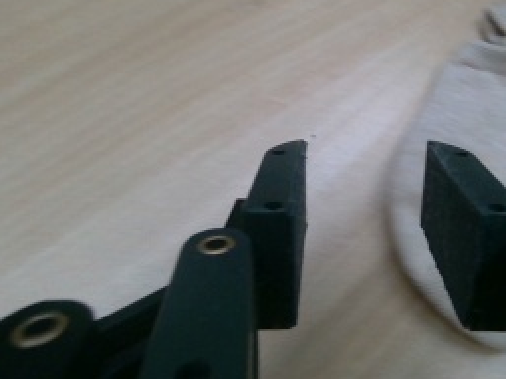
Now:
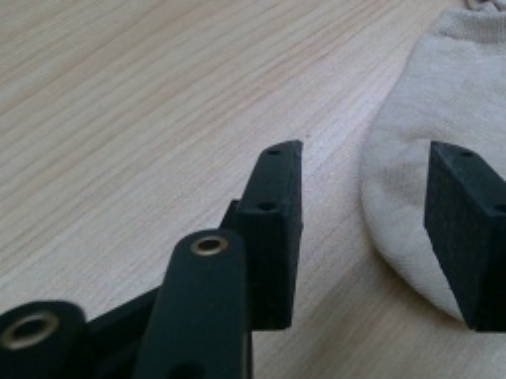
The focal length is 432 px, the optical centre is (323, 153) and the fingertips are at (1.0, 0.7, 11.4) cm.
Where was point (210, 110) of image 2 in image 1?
[224, 119]
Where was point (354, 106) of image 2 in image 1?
[368, 126]
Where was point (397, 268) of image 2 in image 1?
[413, 282]
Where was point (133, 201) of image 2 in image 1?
[145, 203]
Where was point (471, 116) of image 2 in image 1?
[491, 145]
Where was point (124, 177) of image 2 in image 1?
[136, 179]
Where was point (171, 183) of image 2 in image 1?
[184, 188]
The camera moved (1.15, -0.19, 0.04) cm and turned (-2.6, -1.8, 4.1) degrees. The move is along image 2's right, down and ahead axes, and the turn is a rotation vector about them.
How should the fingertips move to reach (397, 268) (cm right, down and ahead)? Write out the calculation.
Same point in image 1: (413, 282)
Lens distortion: small
Corrected for the turn = (413, 282) rotated by (2.6, 1.8, -4.1) degrees = (434, 255)
Parallax in x = 434 − 397 = 37 px
Pixels from centre = 434 − 323 = 111 px
Depth = (focal length × move right − pixels from centre × move ahead) ÷ parallax = (432 × 1.15 − 111 × 0.04) ÷ 37 = (496.8 − 4.44) ÷ 37 = 492.36 ÷ 37 = 13.3 cm
Right of the camera = (x − centre x) × depth ÷ focal length = (397 − 323) × 13.3 ÷ 432 = 2.3 cm
Down from the camera = (y − centre y) × depth ÷ focal length = (268 − 153) × 13.3 ÷ 432 = 3.5 cm
From the fingertips = (right, down, depth) − fingertips = (2.3, 3.5, 13.3) − (1.0, 0.7, 11.4) = (1.3, 2.8, 1.9) cm
Between the fingers? no
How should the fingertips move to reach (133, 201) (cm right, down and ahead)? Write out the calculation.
Same point in image 1: (145, 203)
Lens distortion: small
Corrected for the turn = (145, 203) rotated by (2.6, 1.8, -4.1) degrees = (165, 195)
Parallax in x = 165 − 133 = 32 px
Pixels from centre = 165 − 323 = -158 px
Depth = (focal length × move right − pixels from centre × move ahead) ÷ parallax = (432 × 1.15 − (-158) × 0.04) ÷ 32 = (496.8 − (-6.32)) ÷ 32 = 503.12 ÷ 32 = 15.7 cm
Right of the camera = (x − centre x) × depth ÷ focal length = (133 − 323) × 15.7 ÷ 432 = -6.9 cm
Down from the camera = (y − centre y) × depth ÷ focal length = (201 − 153) × 15.7 ÷ 432 = 1.7 cm
From the fingertips = (right, down, depth) − fingertips = (-6.9, 1.7, 15.7) − (1.0, 0.7, 11.4) = (-7.9, 1.0, 4.3) cm
Between the fingers? no
